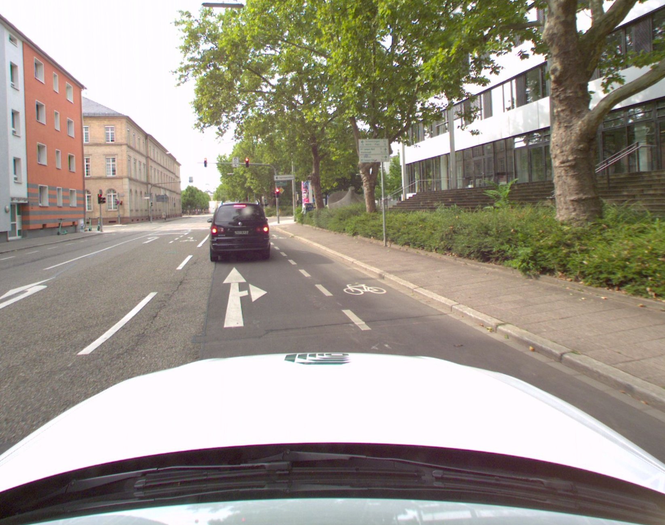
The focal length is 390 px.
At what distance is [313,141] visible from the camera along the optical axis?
2549 cm

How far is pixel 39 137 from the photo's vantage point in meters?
24.0

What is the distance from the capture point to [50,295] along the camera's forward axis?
7101mm

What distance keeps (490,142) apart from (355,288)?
81.2 ft

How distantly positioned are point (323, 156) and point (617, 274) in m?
22.2

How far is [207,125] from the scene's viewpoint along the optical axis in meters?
24.0

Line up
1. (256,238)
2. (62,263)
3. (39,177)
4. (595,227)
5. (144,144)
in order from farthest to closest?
(144,144) > (39,177) > (62,263) > (256,238) > (595,227)

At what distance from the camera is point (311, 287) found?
766cm

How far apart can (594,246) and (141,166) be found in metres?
60.5

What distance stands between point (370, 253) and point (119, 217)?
4587cm

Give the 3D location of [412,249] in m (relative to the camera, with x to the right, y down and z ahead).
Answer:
(2.28, -0.41, 11.62)

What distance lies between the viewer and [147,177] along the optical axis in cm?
5896

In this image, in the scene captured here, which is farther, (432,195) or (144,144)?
(144,144)

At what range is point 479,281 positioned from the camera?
285 inches

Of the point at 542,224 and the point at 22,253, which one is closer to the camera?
the point at 542,224

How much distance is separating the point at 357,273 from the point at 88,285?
5.80 meters

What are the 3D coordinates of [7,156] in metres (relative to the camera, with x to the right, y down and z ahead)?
(-18.35, -5.85, 20.47)

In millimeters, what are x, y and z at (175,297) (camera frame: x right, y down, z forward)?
(-2774, 594, 6885)

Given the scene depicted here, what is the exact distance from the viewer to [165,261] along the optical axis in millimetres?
11523

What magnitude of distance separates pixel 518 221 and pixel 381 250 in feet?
16.0

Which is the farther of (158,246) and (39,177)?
(39,177)

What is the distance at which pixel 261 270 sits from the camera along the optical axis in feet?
31.5

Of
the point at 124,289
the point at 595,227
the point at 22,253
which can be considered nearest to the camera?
the point at 595,227
